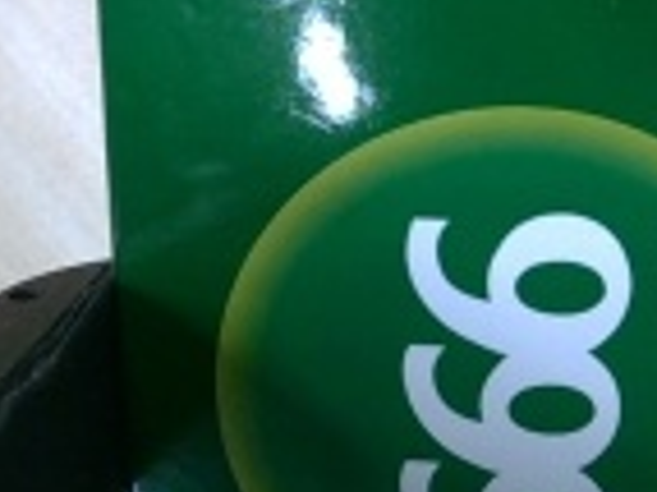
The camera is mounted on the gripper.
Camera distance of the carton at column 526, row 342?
85 mm

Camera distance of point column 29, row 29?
220 mm

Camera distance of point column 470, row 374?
86 mm

